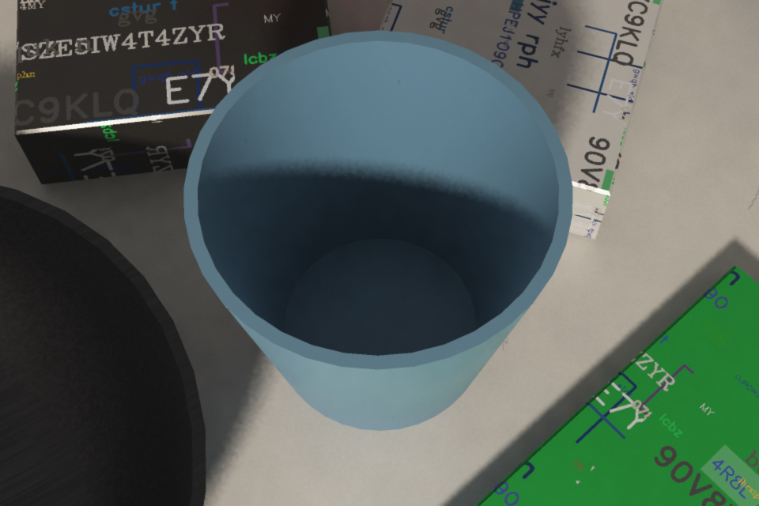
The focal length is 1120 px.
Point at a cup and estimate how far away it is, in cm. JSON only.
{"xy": [378, 218], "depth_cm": 31.5}
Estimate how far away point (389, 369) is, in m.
0.225
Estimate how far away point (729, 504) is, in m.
0.281
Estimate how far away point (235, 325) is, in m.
0.315
